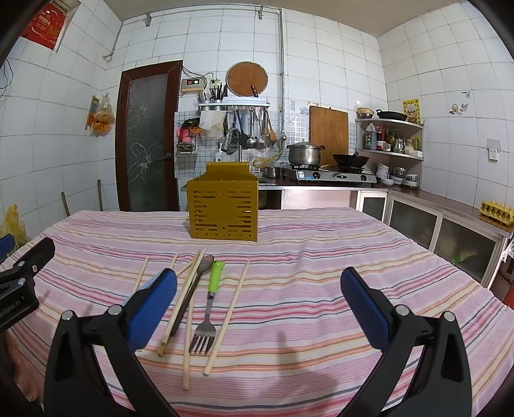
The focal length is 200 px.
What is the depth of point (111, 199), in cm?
158.1
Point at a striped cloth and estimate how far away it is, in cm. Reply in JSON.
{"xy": [305, 257], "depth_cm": 34.5}
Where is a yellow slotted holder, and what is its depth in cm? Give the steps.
Location: (223, 208)
Edges: (187, 201), (257, 201)
Span in pixels = 257 - 187 = 70 px
True span ≈ 15.3 cm
Distance = focal length * true span / span in pixels = 200 * 15.3 / 70 = 43.7 cm
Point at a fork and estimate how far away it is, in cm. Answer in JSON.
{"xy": [209, 308], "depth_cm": 22.3}
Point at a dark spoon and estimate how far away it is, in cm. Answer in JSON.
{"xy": [204, 264], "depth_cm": 30.9}
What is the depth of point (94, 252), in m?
0.313
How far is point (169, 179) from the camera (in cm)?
164.2
